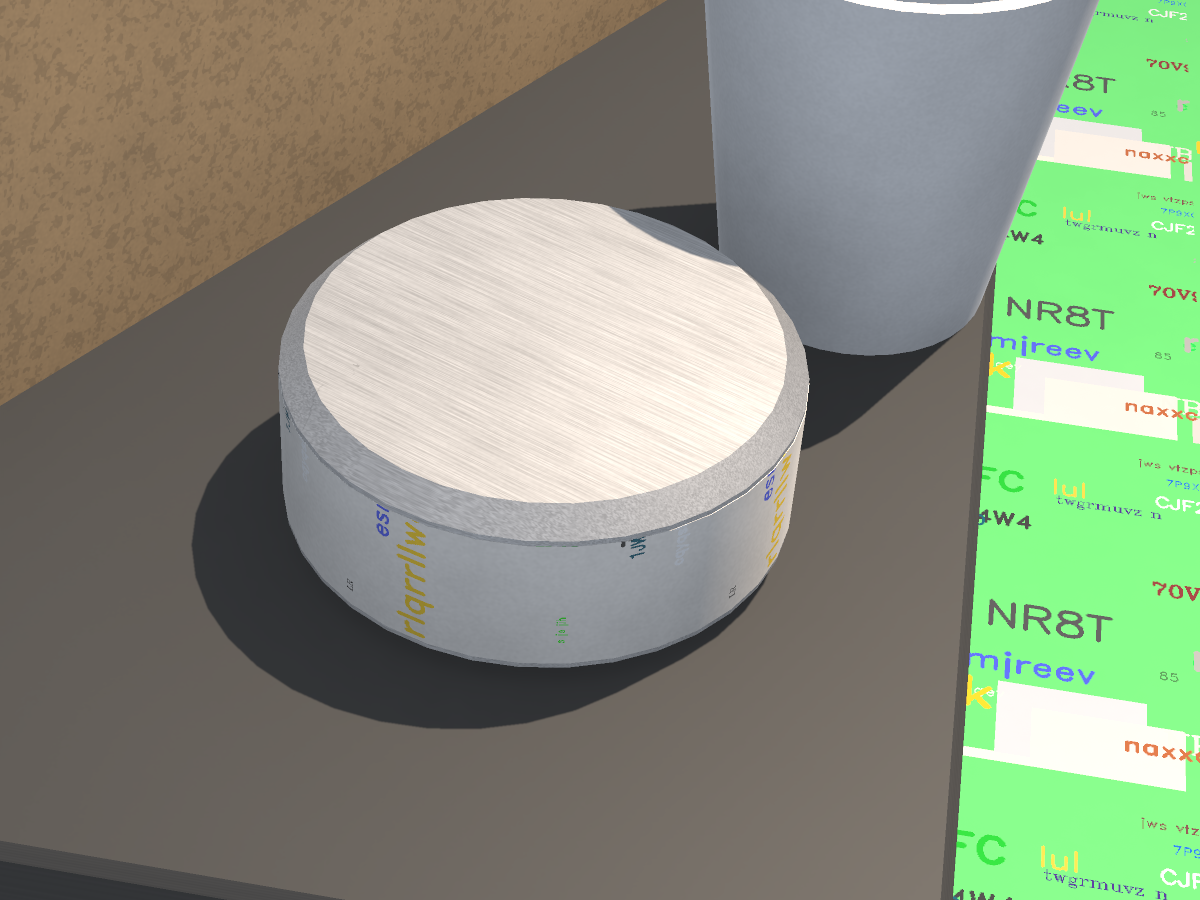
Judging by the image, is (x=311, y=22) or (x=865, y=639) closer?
(x=865, y=639)

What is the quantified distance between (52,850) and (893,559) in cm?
14.4

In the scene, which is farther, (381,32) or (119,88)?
(381,32)

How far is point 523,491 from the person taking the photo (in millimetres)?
353

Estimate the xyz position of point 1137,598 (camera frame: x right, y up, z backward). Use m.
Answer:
(0.328, -0.091, -1.454)

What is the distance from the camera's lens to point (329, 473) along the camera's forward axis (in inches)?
14.26

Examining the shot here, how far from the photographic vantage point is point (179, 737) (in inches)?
14.16

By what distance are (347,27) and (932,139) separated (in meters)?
0.11

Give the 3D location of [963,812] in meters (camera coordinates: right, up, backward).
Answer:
(0.201, -0.200, -1.319)

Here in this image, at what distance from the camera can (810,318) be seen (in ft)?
1.42

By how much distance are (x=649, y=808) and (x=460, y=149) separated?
0.568 feet

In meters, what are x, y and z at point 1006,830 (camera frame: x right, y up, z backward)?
(0.223, -0.209, -1.311)

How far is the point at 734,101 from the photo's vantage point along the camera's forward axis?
1.354 feet

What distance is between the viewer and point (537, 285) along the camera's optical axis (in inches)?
15.38

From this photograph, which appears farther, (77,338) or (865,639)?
(77,338)

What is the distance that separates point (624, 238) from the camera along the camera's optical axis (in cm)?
40.2

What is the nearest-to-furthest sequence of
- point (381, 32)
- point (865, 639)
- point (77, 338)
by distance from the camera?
1. point (865, 639)
2. point (77, 338)
3. point (381, 32)

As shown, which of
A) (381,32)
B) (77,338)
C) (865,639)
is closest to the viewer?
(865,639)

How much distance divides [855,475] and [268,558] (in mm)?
102

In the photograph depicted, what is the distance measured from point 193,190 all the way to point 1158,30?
64.77 inches

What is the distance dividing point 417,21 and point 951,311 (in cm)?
11.7

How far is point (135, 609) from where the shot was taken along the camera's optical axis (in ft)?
1.24

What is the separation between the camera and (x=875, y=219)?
0.41 m
